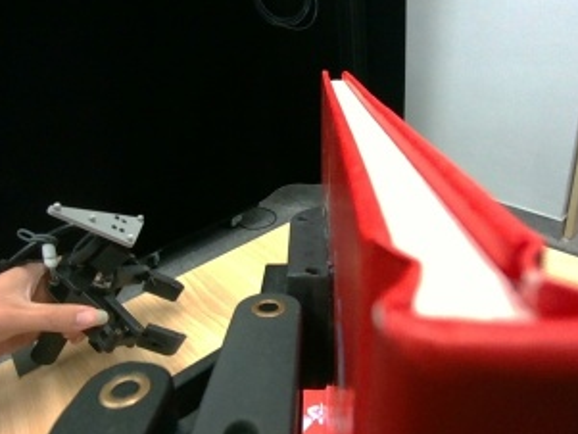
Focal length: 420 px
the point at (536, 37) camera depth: 1.29 m
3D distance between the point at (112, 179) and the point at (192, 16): 0.58 m
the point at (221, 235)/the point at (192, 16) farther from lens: the point at (221, 235)
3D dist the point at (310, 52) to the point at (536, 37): 0.78 m
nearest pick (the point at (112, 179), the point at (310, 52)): the point at (112, 179)
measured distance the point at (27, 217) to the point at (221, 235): 0.80 m
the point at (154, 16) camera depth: 1.26 m
